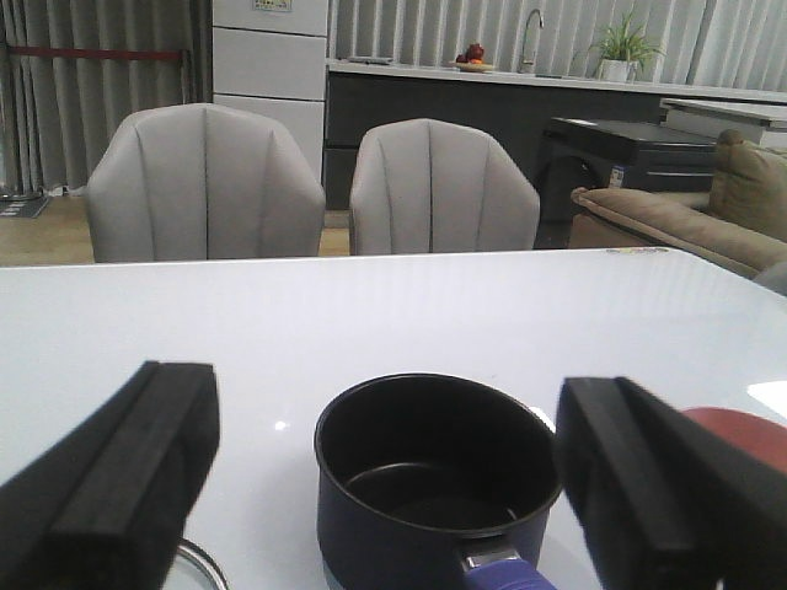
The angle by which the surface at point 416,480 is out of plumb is 88 degrees.
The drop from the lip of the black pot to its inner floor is 8.3 centimetres.
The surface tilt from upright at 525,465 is 3 degrees.
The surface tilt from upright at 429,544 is 4 degrees.
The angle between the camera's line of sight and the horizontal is 23 degrees.
